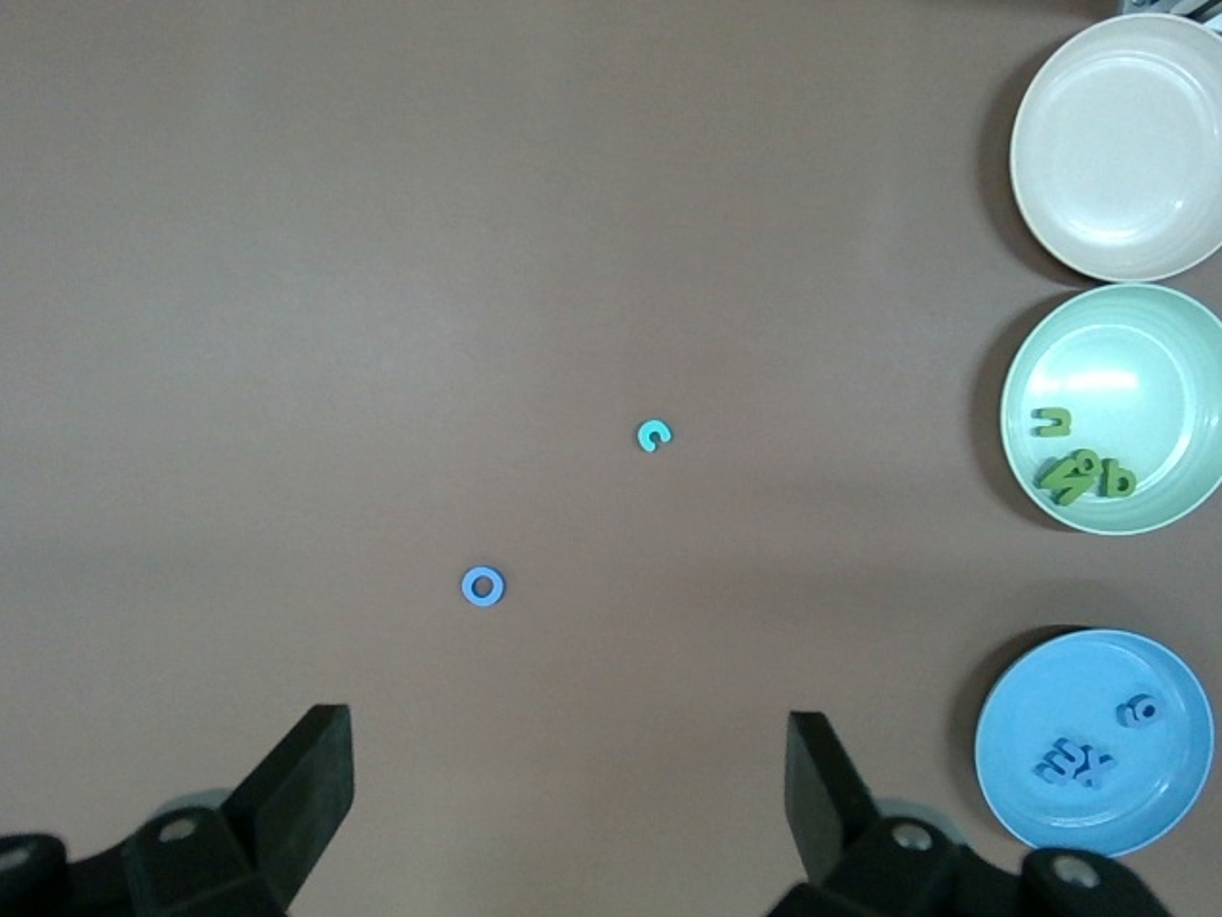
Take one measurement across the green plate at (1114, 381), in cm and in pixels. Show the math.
Actual size: about 19.6 cm
Edges: (1111, 285), (1111, 533)
Apparent size = 533 - 285 = 248 px
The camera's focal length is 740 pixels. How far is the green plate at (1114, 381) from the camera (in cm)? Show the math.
Depth = focal length * actual size / apparent size = 740 * 19.6 / 248 = 58.5 cm
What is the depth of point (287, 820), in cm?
12.2
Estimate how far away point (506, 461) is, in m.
0.59
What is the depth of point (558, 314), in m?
0.58
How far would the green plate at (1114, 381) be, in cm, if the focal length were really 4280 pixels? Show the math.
Depth = focal length * actual size / apparent size = 4280 * 19.6 / 248 = 338.3 cm
